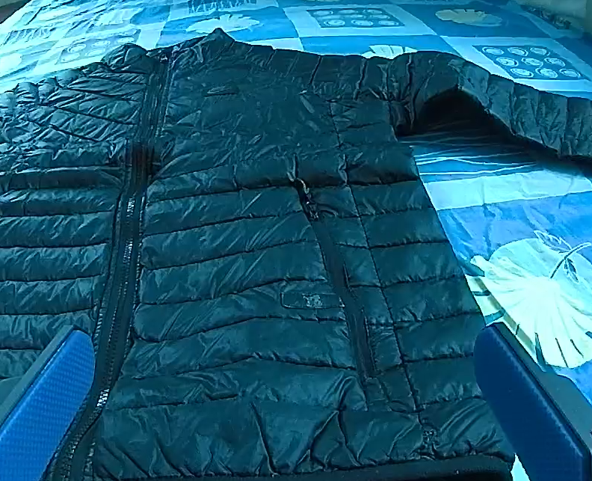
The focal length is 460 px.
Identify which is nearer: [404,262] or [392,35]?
[404,262]

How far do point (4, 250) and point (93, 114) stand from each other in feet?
0.77

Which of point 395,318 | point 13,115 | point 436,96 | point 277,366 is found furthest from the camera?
point 13,115

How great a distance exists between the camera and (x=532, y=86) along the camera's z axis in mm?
564

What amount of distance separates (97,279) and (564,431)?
1.032 feet

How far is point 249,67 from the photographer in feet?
1.92

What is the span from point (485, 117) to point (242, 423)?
37.4 cm

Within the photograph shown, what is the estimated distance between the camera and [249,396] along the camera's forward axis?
0.24 metres

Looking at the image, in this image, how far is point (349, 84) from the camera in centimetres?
53.6

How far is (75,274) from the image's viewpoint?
0.32m

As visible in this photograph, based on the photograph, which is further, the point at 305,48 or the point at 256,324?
the point at 305,48

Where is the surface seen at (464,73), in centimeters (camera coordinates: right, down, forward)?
(18.7, -18.0, 45.9)

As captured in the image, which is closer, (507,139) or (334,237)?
(334,237)

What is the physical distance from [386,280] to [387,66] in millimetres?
353

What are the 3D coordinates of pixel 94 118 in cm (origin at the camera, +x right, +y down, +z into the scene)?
(-23.8, -14.0, 49.4)

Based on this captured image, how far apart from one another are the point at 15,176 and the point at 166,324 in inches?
9.68

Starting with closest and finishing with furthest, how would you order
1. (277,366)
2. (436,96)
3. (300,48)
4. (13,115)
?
(277,366) < (436,96) < (13,115) < (300,48)

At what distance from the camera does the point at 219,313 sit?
11.56 inches

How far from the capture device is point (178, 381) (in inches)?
9.65

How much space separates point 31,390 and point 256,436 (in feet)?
0.50

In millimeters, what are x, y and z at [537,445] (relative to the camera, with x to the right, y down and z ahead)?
(48, 42, 77)

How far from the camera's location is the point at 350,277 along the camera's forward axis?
321 mm

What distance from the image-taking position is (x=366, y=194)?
1.260 feet
